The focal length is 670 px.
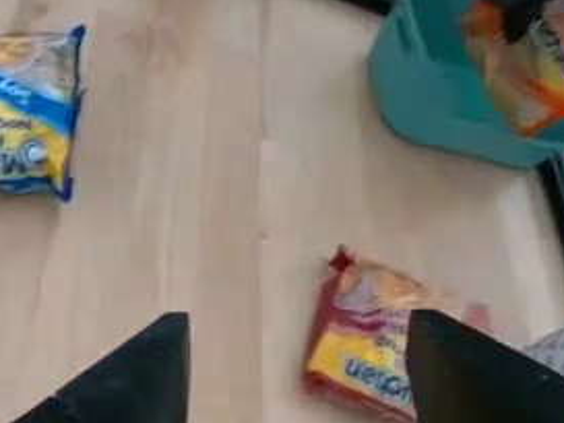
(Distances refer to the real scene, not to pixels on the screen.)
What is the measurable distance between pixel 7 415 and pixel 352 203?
29.7 cm

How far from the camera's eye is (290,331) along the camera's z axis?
1.426 feet

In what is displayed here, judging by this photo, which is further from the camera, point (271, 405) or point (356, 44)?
point (356, 44)

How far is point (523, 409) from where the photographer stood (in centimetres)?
7.2

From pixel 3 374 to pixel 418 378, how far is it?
0.958 ft

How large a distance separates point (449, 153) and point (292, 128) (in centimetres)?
16.4

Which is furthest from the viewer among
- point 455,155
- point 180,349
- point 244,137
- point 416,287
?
point 455,155

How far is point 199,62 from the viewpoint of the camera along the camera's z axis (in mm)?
528

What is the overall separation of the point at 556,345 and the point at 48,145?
13.42 inches

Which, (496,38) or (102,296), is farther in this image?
(496,38)

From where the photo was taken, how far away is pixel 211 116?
50.4cm

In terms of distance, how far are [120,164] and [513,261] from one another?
34.0 centimetres

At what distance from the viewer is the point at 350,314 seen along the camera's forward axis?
0.429 meters

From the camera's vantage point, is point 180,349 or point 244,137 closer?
point 180,349

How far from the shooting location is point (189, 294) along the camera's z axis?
0.413 metres

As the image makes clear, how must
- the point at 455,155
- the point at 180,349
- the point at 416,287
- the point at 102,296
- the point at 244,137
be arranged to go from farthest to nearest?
the point at 455,155 > the point at 244,137 > the point at 416,287 > the point at 102,296 > the point at 180,349

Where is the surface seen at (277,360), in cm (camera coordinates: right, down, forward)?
(-0.3, 9.3, 41.9)

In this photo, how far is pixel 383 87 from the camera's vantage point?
59.3 centimetres

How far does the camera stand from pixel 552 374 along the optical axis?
8.1 cm

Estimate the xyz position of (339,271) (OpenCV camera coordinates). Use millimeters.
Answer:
(39, 41, 460)

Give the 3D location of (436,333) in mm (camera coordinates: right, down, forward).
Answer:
(22, 17, 95)

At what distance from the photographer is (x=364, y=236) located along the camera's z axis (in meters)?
0.512

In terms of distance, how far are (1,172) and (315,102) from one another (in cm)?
28.2
